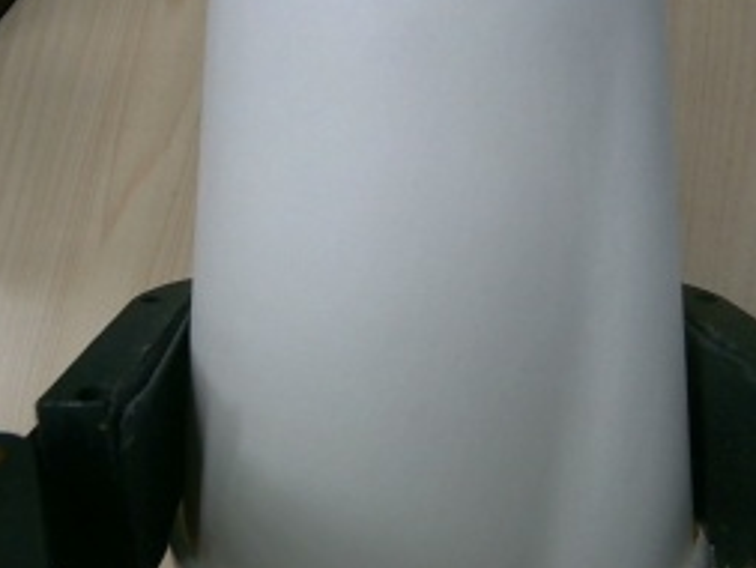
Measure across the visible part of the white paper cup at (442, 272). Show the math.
True size ≈ 5.2 cm
Edge pixels: (195, 272), (679, 272)
Size in the image = 679 - 195 = 484 px
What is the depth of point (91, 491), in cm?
6.2
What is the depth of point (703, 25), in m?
0.165
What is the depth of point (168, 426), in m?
0.070
